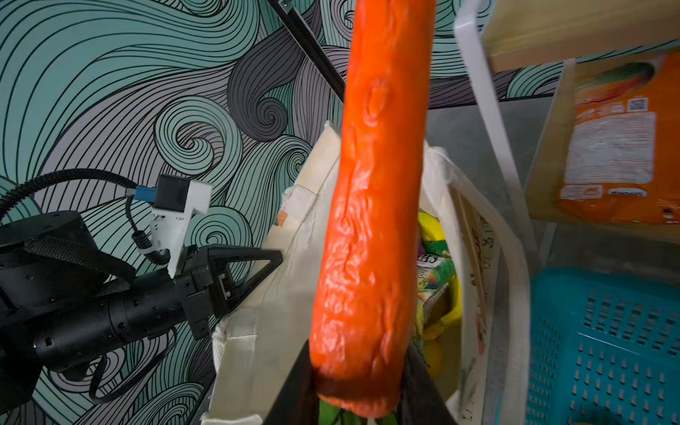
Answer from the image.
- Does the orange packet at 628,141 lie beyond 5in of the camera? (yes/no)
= Yes.
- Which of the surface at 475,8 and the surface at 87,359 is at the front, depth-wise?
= surface at 475,8
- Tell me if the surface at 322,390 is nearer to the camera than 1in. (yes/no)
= No.
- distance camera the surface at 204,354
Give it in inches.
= 26.4
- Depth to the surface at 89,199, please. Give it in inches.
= 19.5
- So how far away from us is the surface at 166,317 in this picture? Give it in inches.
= 10.0
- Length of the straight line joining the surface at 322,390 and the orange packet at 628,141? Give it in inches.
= 11.8
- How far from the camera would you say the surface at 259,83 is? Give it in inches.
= 25.6
